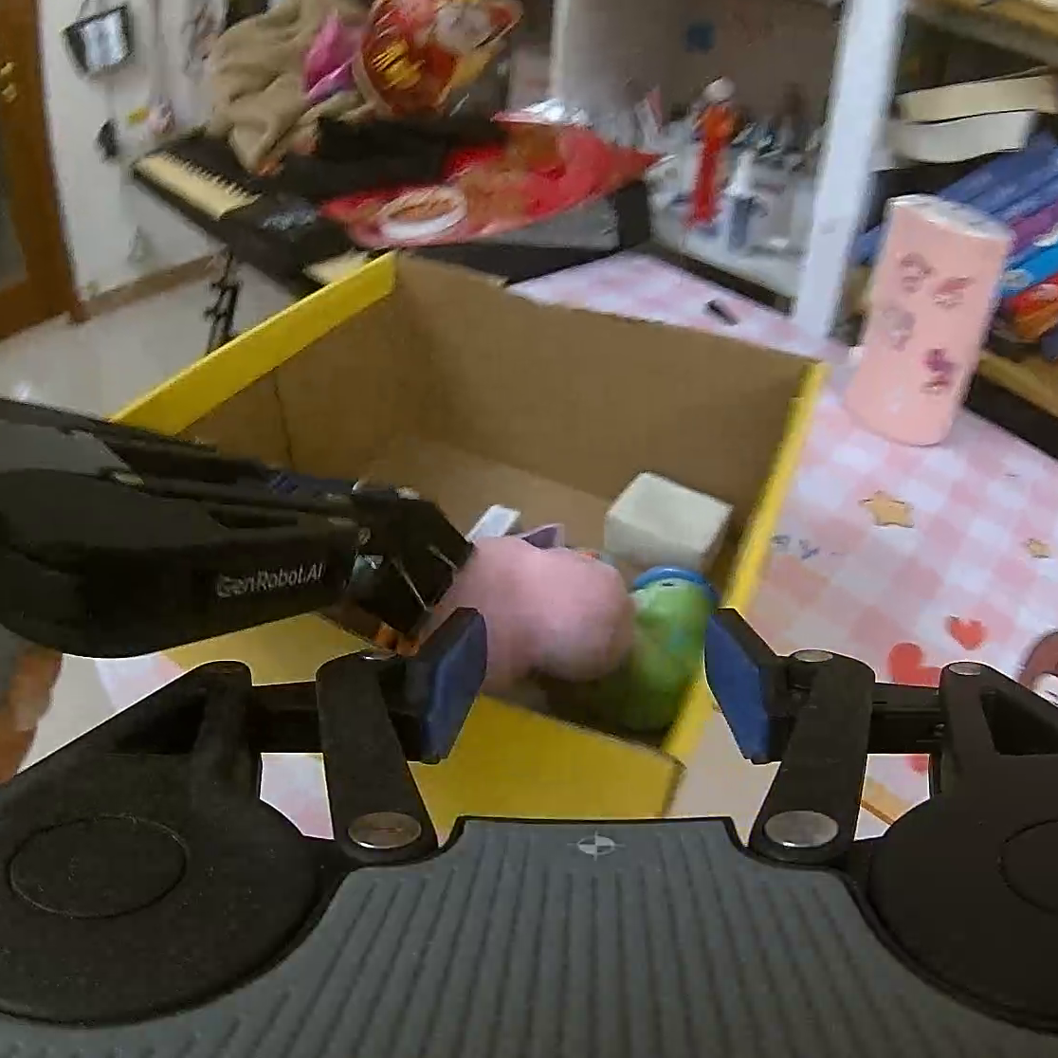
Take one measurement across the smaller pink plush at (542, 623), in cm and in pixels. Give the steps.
Physical span ≈ 6.3 cm
Edge pixels: (459, 572), (615, 668)
Span in the image = √((615 − 459)² + (668 − 572)²) = 183 px
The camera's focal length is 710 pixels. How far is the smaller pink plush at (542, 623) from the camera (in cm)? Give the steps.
Depth = focal length × physical span / span in the image = 710 × 6.3 / 183 = 24.4 cm
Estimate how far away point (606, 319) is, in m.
0.332
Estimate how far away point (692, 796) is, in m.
0.255
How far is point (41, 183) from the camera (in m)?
1.703
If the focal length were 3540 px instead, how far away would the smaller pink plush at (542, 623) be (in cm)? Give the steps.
Depth = focal length × physical span / span in the image = 3540 × 6.3 / 183 = 121.9 cm
